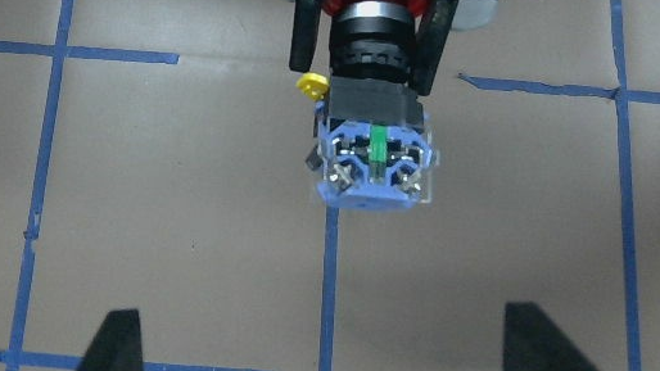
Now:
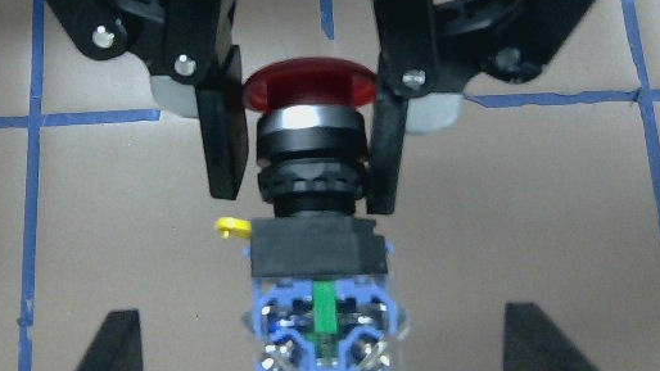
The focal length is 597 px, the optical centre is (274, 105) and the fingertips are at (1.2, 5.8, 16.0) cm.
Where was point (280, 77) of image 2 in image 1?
out of view
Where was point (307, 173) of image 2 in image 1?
[373, 49]
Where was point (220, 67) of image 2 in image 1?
out of view
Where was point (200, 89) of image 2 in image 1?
out of view
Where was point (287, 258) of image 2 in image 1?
[355, 105]
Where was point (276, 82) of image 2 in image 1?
out of view
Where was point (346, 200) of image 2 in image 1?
[398, 75]
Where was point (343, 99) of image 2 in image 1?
[403, 1]
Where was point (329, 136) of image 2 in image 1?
[392, 25]
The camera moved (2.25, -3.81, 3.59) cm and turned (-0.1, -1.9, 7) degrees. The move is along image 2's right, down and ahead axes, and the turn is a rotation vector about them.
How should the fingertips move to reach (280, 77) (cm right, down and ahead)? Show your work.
Match in image 1: out of view, so can't triangulate
Depth by eye: about 16.0 cm
Right of the camera = (x - centre x) * depth / focal length = (280 - 274) * 16.0 / 597 = 0.2 cm
Down from the camera = (y - centre y) * depth / focal length = (77 - 105) * 16.0 / 597 = -0.8 cm
From the fingertips = (right, down, depth) - fingertips = (0.2, -0.8, 16.0) - (1.2, 5.8, 16.0) = (-1.0, -6.6, 0.0) cm
Would the fingertips close on that exact spot? no
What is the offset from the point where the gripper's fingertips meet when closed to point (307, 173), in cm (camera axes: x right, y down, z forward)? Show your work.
Match in image 1: (373, 49)
Lens distortion: small
Corrected for the turn = (373, 49) rotated by (0.1, 1.9, -7) degrees = (386, 35)
Disparity in y = 35 - 173 = -138 px
Pixels from centre = 35 - 105 = -70 px
Depth = (focal length * move down - pixels from centre * move ahead) / disparity = (597 * (-3.81) - (-70) * 3.59) / (-138) = (-2274.57 - (-251.3)) / (-138) = -2023.27 / (-138) = 14.7 cm
Right of the camera = (x - centre x) * depth / focal length = (307 - 274) * 14.7 / 597 = 0.8 cm
Down from the camera = (y - centre y) * depth / focal length = (173 - 105) * 14.7 / 597 = 1.7 cm
From the fingertips = (right, down, depth) - fingertips = (0.8, 1.7, 14.7) - (1.2, 5.8, 16.0) = (-0.4, -4.1, -1.3) cm
Would the fingertips close on that exact spot? no
